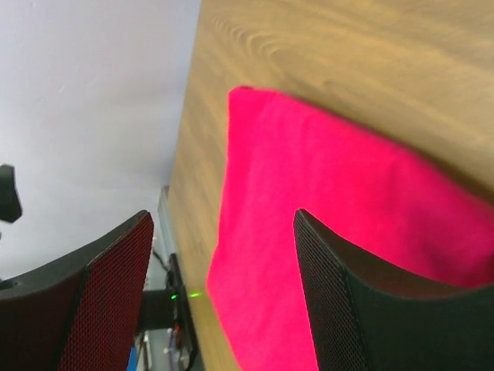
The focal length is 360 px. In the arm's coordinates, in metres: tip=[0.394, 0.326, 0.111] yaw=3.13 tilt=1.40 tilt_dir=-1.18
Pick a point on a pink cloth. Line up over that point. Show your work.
Pink cloth: pixel (296, 157)
Going straight down, the gripper lands at: (369, 224)
Error right in the picture ≈ -0.055 m
Error up in the picture ≈ 0.050 m
Picture right, in the arm's axes = (cos(yaw), sin(yaw)) = (cos(3.13), sin(3.13)) = (-1.000, 0.012)
Picture up, in the arm's axes = (-sin(yaw), cos(yaw)) = (-0.012, -1.000)
Move = error right × picture right + error up × picture up = -0.055 × (-1.000, 0.012) + 0.050 × (-0.012, -1.000) = (0.054, -0.051) m
Target = tip + move = (0.394, 0.326) + (0.054, -0.051) = (0.448, 0.275) m
Distance to move = √(0.054² + (-0.051)²) = 0.074 m
Lined up before moving (within 0.02 m)? 0.074 ≥ 0.02, so no
